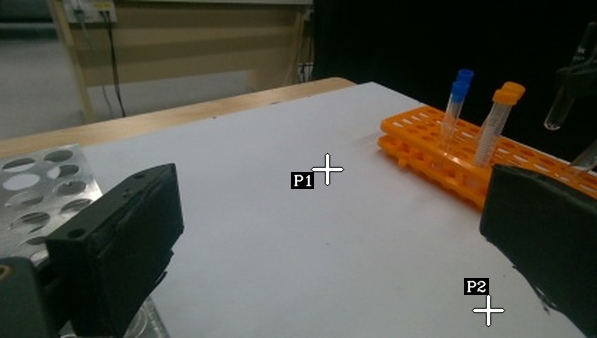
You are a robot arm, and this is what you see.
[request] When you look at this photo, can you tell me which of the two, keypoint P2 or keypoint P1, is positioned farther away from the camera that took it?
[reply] keypoint P1
